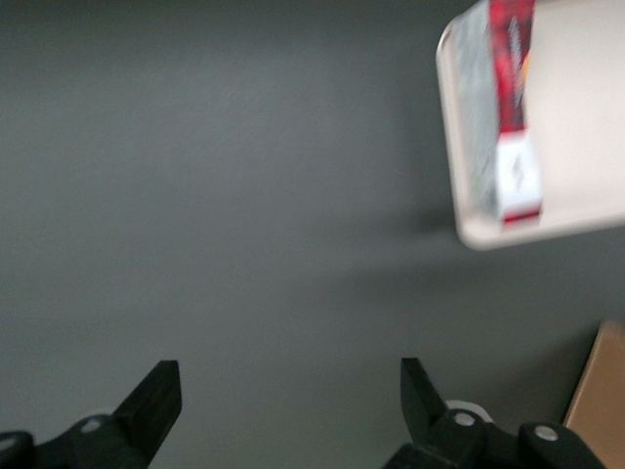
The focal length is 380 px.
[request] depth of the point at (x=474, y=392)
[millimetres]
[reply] 534
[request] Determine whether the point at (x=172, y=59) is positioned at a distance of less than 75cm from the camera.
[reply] yes
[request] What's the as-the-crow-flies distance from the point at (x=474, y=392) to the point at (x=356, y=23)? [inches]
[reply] 19.9
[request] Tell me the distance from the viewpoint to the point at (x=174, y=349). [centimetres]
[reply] 52.8
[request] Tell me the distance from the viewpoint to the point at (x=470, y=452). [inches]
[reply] 3.5
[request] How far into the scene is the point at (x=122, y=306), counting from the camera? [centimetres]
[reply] 51.6
